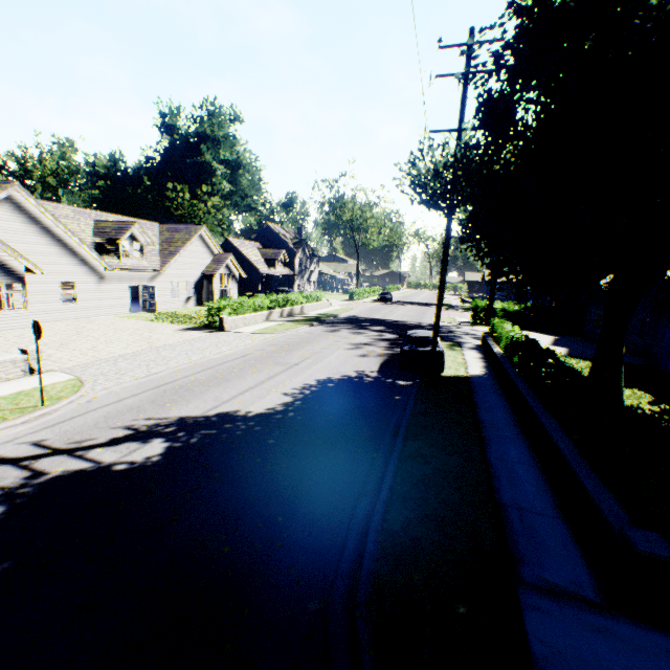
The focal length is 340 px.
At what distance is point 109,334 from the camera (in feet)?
60.7

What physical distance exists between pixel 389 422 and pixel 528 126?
332 inches

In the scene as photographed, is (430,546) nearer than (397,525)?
Yes

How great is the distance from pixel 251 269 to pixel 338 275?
34.1 meters

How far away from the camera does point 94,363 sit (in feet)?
43.2

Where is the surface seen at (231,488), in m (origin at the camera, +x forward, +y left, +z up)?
(6.34, 1.95, -2.90)

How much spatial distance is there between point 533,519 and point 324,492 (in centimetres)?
373

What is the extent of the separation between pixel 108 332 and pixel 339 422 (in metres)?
16.3

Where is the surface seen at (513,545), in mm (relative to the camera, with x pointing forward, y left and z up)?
(5254, -2799, -3308)

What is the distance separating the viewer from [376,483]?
6.80 meters

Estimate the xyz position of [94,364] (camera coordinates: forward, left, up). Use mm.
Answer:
(13023, 9340, -1160)

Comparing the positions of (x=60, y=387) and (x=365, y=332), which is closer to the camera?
(x=60, y=387)

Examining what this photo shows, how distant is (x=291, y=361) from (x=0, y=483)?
10.2 meters

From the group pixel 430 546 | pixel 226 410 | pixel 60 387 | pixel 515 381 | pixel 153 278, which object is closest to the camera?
pixel 430 546

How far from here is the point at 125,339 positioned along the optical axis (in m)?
17.5

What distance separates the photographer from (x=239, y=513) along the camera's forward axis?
5.70m

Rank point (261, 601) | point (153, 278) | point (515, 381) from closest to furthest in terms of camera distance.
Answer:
point (261, 601)
point (515, 381)
point (153, 278)

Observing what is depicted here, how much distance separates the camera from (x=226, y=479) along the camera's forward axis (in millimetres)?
6570

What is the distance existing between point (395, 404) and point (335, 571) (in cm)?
672

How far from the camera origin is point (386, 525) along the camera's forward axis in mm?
5512

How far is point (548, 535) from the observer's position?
5.52 meters

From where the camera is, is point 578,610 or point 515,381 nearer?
point 578,610

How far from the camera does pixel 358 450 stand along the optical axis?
798 cm
